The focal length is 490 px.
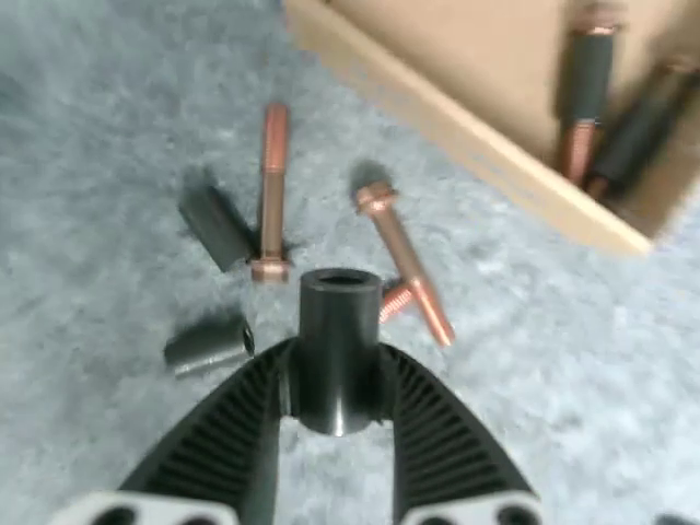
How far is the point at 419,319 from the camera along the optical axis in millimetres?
222

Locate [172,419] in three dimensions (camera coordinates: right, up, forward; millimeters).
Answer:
(-86, -70, 222)

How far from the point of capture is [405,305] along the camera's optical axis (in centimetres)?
22.1

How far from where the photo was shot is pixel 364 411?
0.374 ft

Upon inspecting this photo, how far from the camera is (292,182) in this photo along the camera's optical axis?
0.214 metres

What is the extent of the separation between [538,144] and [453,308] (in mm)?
80

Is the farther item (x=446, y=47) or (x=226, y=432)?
(x=446, y=47)

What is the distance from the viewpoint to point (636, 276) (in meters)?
0.223

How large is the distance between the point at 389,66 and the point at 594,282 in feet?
0.443

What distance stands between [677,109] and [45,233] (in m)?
0.269

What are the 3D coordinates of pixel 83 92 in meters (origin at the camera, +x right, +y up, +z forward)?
(-0.117, 0.072, 0.207)

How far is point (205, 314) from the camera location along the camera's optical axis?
218mm

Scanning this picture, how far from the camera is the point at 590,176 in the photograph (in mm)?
208

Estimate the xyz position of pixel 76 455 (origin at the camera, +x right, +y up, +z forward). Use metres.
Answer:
(-0.129, -0.087, 0.223)

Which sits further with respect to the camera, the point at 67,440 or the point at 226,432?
the point at 67,440

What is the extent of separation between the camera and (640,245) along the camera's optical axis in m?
0.170

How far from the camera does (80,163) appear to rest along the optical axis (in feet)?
0.690

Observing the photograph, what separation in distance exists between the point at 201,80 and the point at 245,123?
25mm

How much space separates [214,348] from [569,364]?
0.517 feet

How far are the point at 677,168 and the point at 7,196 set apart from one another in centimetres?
27.0
